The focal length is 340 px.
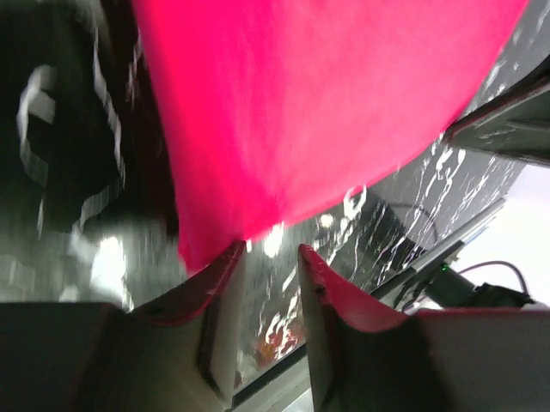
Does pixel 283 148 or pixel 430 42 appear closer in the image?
pixel 283 148

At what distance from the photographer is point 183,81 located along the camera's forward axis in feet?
0.310

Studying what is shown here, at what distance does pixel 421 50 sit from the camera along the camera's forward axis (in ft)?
0.503

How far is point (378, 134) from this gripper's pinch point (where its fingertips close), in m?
0.080

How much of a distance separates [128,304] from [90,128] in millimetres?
81

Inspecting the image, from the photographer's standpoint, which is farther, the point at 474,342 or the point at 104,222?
the point at 104,222

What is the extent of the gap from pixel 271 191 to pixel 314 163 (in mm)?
24

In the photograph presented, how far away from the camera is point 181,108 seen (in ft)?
0.325

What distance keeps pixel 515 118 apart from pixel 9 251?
0.900 feet

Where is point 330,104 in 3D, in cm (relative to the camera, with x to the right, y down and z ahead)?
(2.2, -4.2, 13.4)

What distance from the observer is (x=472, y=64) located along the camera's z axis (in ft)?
0.644

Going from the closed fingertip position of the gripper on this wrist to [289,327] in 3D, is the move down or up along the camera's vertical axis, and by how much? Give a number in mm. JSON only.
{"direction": "down", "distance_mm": 82}

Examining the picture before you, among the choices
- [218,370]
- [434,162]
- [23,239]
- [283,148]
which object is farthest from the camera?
[434,162]

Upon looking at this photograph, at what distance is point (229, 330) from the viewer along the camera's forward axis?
93 millimetres

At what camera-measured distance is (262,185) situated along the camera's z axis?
0.447 feet

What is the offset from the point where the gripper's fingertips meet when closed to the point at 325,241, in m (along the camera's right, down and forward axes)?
(0.036, 0.004, 0.088)

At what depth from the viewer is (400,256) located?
0.397 meters

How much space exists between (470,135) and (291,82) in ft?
0.561

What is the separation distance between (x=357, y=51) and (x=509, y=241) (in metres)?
0.807

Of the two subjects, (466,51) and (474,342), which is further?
(466,51)

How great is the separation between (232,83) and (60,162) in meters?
0.054

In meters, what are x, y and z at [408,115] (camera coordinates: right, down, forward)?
(0.071, -0.050, 0.178)

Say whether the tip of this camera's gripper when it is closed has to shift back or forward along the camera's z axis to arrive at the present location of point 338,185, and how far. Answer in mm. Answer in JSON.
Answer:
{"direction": "forward", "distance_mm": 20}

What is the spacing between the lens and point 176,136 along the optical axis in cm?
10.6

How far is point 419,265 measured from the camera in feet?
1.616

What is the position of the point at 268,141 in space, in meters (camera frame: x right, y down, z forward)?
(-0.003, -0.025, 0.125)

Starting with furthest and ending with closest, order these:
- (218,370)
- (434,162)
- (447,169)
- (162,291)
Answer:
(447,169), (434,162), (162,291), (218,370)
